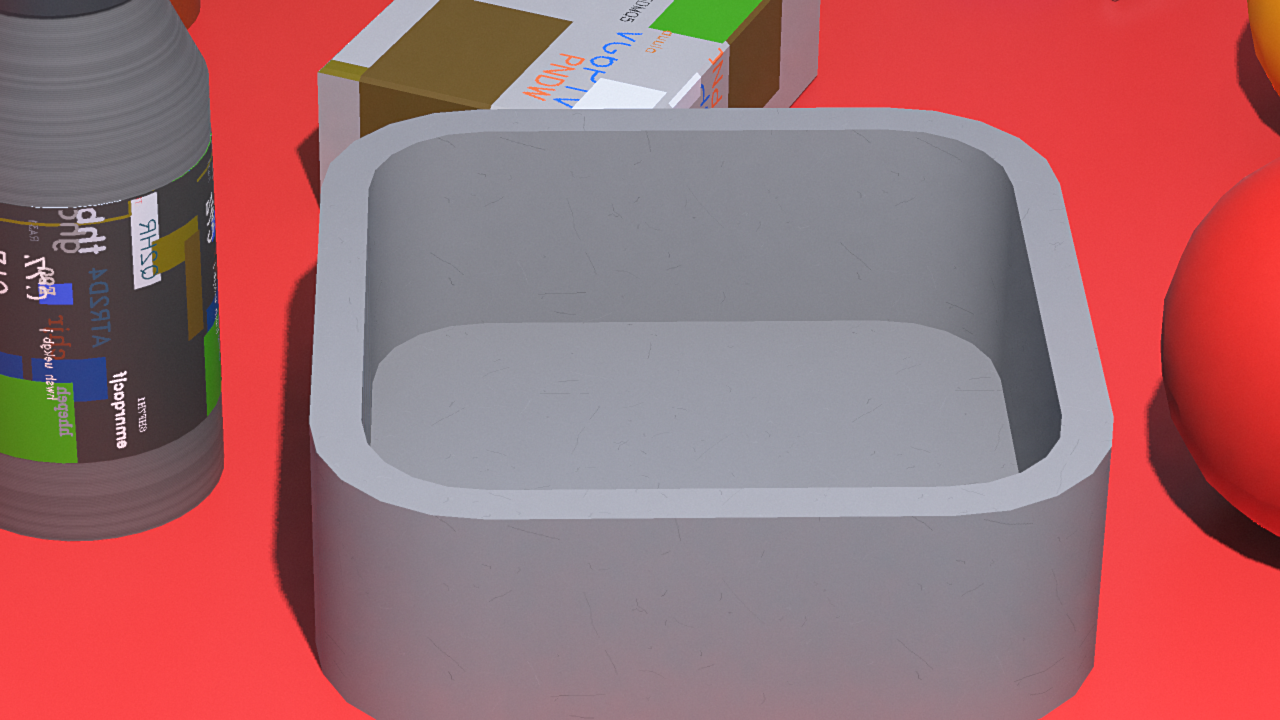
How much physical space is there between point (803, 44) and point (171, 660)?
213 millimetres

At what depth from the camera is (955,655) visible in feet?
2.234

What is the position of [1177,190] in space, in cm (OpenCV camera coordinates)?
(9.8, -3.1, 83.3)

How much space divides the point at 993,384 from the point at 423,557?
0.138 metres

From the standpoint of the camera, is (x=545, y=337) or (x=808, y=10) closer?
(x=545, y=337)

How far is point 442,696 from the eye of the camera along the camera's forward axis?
2.239 ft

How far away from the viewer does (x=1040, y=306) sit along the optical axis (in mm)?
719

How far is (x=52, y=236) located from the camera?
0.701 meters

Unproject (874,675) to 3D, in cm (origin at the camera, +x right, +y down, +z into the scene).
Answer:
(3.5, 4.7, 68.2)

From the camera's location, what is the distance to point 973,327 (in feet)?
2.556

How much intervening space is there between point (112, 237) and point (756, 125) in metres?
0.122

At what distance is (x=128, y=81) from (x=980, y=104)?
21.8 cm

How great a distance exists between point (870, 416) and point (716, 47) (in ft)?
0.292

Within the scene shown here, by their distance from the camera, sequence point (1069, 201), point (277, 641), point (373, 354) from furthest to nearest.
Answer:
point (1069, 201) → point (373, 354) → point (277, 641)

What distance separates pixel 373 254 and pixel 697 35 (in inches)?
3.62

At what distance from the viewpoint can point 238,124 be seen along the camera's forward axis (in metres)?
0.850

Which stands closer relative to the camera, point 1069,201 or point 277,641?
point 277,641

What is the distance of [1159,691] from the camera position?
700 mm

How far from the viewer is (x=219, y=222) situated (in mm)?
819

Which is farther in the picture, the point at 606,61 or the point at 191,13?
the point at 191,13

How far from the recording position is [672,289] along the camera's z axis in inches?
30.80

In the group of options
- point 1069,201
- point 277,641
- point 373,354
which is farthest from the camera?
point 1069,201

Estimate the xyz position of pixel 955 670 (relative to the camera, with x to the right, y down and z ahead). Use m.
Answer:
(0.047, 0.047, 0.682)
